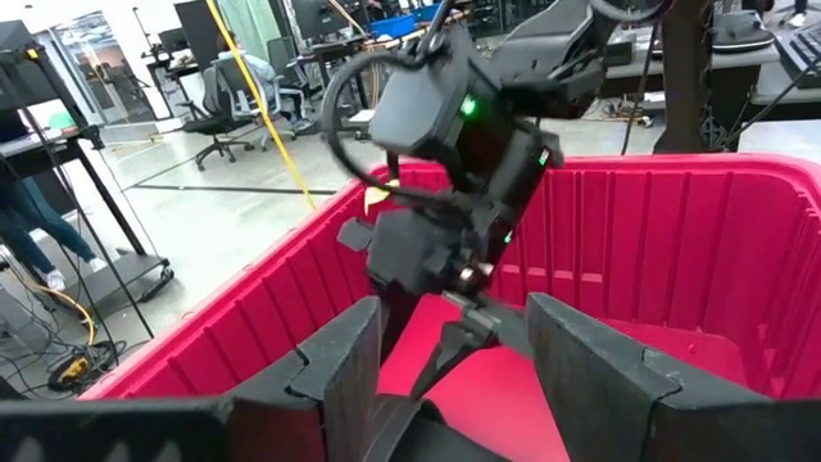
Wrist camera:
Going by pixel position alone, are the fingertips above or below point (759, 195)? below
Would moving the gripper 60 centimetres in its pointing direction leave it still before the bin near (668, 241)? nope
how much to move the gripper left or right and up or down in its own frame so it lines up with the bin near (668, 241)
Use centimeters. right 25.1 and down 9.5
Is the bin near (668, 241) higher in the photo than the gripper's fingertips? yep
